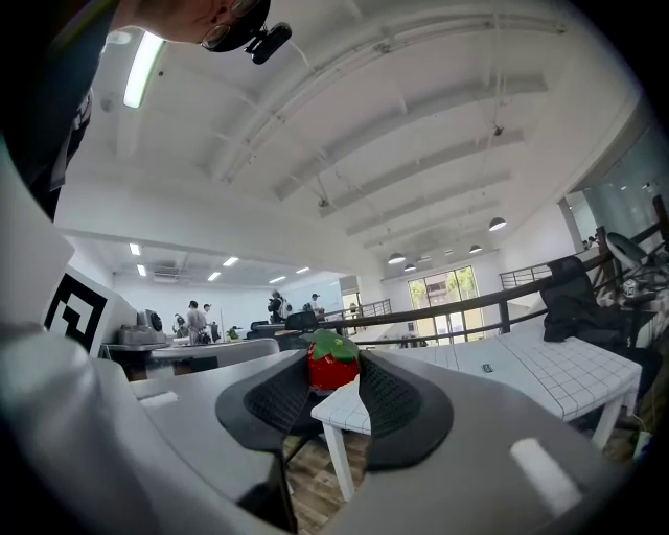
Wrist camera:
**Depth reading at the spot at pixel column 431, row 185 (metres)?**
roughly 3.49 metres

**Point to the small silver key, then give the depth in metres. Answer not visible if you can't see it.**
not visible

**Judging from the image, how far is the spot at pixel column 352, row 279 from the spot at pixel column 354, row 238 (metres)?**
roughly 1.56 metres

